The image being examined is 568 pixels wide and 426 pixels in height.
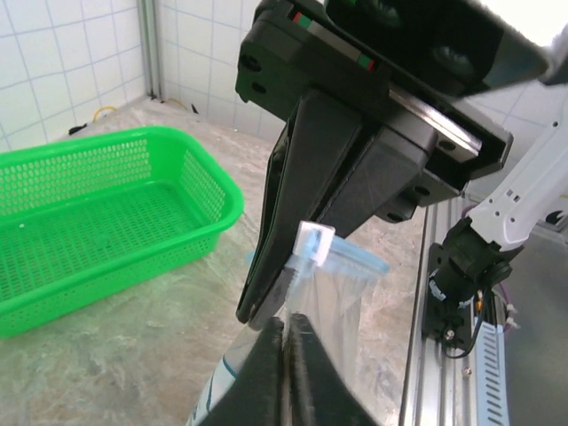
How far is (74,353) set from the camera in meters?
0.40

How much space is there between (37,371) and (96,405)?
8.0cm

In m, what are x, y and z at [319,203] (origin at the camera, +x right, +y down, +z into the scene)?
(0.012, -0.004, 0.112)

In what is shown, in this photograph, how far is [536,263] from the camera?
0.66m

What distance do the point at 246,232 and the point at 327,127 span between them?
48.7cm

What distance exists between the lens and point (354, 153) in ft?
0.38

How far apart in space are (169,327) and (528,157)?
19.02 inches

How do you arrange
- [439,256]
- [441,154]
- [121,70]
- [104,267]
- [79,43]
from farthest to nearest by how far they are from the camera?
[121,70], [79,43], [439,256], [104,267], [441,154]

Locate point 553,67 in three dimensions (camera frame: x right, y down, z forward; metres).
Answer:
(0.050, -0.027, 0.064)

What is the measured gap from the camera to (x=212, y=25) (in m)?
0.77

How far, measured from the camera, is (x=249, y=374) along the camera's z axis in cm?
6.6

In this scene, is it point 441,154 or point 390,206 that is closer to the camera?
point 441,154

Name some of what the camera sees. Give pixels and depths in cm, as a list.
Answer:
- white slider [313, 242]: 11.0 cm

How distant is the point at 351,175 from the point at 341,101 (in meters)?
0.02

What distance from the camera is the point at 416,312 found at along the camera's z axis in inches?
20.70

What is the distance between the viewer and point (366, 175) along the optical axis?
11.1 cm

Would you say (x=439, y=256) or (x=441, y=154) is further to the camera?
(x=439, y=256)

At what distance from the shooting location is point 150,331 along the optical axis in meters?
0.44
